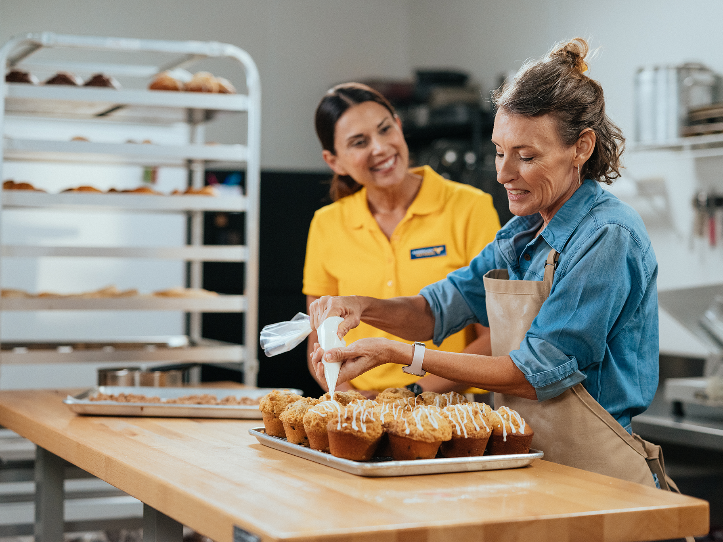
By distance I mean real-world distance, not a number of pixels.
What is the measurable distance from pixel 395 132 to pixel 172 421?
3.29 ft

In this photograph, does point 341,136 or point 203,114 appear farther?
point 203,114

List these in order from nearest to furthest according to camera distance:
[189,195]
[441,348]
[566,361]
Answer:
1. [566,361]
2. [441,348]
3. [189,195]

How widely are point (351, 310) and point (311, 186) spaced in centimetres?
371

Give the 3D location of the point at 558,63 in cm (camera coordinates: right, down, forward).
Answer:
(38, -40, 165)

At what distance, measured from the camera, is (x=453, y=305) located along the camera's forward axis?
2.03 metres

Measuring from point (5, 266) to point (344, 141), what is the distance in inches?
120

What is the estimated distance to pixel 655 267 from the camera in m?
1.61

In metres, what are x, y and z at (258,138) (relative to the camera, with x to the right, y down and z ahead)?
(-0.37, -0.47, 3.05)

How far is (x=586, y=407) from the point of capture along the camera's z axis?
1597 mm

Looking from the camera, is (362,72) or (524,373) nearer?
(524,373)

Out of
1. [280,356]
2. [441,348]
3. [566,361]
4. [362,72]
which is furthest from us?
[362,72]

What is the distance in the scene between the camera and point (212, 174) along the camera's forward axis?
542 centimetres

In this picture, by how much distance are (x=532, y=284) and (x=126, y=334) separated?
3.76m

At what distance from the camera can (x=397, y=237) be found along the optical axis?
2449mm

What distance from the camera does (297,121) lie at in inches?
244

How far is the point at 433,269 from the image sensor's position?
240 cm

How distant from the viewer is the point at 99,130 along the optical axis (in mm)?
4988

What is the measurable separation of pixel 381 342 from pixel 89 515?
3.38 meters

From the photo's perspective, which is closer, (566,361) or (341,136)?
(566,361)

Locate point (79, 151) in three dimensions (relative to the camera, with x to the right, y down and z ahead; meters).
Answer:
(-0.95, -0.40, 2.87)

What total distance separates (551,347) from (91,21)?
16.2 feet

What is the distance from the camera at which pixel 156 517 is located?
5.62ft
